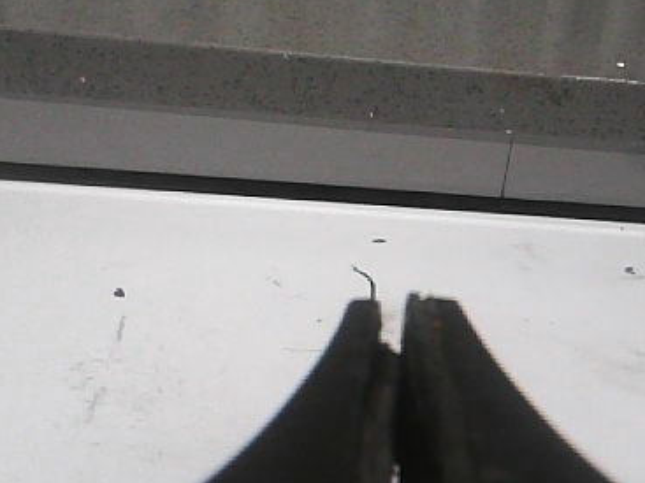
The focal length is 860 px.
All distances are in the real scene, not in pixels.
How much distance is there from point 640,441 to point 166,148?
31.7 cm

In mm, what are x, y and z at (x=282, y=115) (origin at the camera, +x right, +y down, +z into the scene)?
(-24, -75, 513)

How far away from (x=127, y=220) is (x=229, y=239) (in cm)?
6.1

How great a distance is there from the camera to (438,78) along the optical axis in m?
0.49

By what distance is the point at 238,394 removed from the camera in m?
0.38

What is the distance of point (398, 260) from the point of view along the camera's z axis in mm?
484

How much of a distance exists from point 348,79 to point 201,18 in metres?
0.11

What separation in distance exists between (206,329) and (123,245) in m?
0.09

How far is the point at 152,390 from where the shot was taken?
383mm

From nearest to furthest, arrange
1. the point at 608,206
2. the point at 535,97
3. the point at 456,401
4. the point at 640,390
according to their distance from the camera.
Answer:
the point at 456,401
the point at 640,390
the point at 535,97
the point at 608,206

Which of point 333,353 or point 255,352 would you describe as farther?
point 255,352

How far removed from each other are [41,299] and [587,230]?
314 mm

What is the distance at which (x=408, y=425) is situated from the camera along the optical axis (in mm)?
103

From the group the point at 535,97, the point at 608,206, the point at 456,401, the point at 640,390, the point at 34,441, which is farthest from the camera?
the point at 608,206

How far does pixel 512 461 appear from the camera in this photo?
7.9 cm

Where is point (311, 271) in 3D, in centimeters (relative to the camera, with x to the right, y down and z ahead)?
(-0.5, 1.6, 47.1)

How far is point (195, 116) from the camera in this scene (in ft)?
1.70

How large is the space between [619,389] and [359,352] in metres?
0.32

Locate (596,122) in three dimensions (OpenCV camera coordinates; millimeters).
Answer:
(164, -71, 501)

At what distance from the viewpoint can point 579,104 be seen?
495mm

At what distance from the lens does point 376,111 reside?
1.665ft

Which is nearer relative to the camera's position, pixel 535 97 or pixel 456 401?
pixel 456 401

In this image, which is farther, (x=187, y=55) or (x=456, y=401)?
(x=187, y=55)
